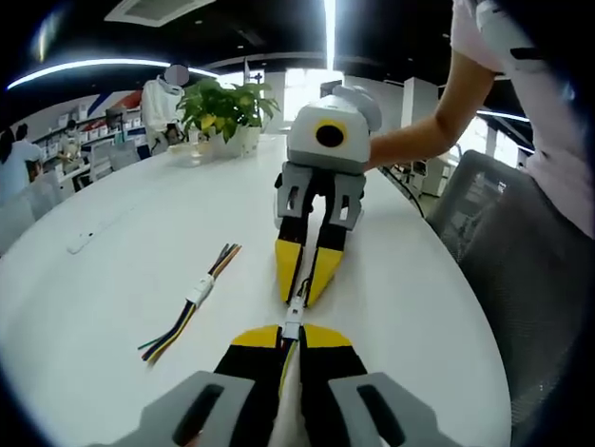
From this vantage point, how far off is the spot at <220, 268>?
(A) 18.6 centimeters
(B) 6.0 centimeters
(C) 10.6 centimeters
A

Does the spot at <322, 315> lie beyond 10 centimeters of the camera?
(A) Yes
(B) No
A

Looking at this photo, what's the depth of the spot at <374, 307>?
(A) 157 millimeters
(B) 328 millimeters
A

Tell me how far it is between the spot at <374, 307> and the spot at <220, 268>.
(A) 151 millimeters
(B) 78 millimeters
A

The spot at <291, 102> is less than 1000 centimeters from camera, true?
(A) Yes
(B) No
A

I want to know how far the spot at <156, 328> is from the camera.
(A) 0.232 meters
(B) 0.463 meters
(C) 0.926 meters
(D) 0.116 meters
D

